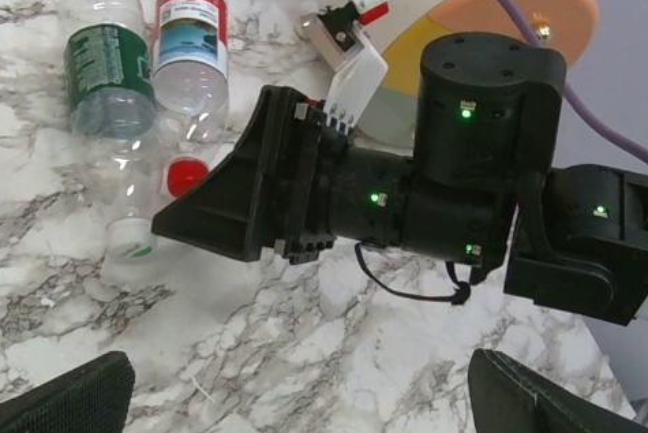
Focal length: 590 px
> Dragging the bottle located at (191, 49) to the right in the image: toward the centre or away from the centre? Return JSON.
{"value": "toward the centre"}
> In a per-half count of items, which half's total, left or right, does the bottle located at (191, 49) not add to? Return JSON.
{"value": "right"}
> If the gripper sweeps from the far left of the camera view to the far right, does it pass the red-and-white label located at (191, 7) before or after passing its current position? Return JSON.
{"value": "before"}
